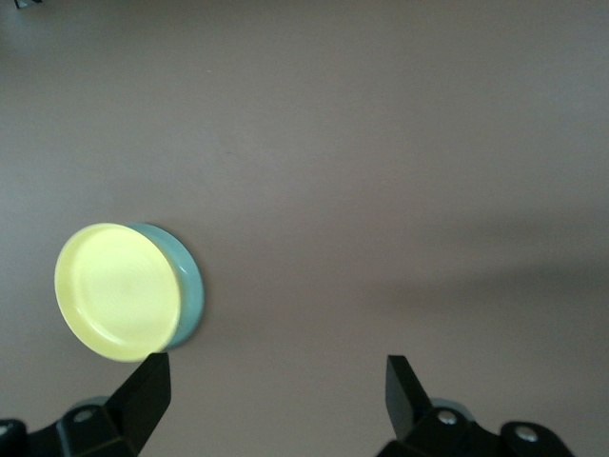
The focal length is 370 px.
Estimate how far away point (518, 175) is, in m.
0.394
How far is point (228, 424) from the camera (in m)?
0.506
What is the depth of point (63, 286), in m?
0.491
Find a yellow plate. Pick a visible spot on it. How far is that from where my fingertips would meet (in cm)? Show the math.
Where the fingertips would meet: at (282, 364), depth ≈ 16.4 cm
Yellow plate: at (117, 286), depth ≈ 48.4 cm
Ahead = object depth - fingertip depth = 48.4 - 16.4 = 32.0 cm
Right of the fingertips ≈ -24.0 cm
Down from the fingertips ≈ 1.4 cm
Total distance = √(ahead² + right² + down²) = √(32.0² + (-24.0)² + 1.4²) = 40.0 cm
